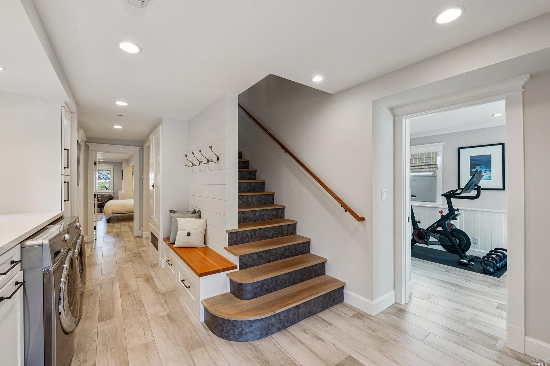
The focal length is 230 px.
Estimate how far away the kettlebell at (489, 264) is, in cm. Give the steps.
Edges: (490, 255), (490, 274)
Physical span ≈ 27.6 cm
Apparent span = 274 − 255 = 19 px
Depth = focal length × physical span / apparent span = 230 × 27.6 / 19 = 334.1 cm
